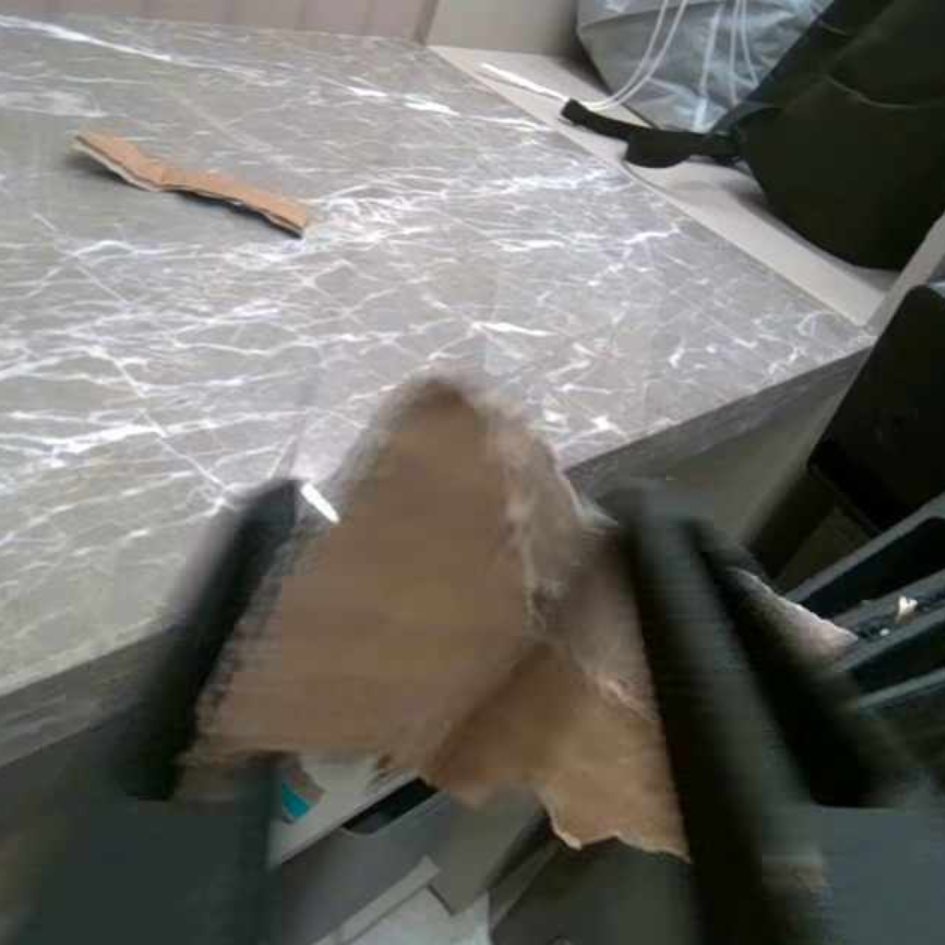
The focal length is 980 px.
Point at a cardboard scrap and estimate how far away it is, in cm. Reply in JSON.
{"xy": [147, 174], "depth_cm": 56.7}
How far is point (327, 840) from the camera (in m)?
0.886
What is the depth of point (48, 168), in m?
0.551
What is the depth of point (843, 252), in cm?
81.1
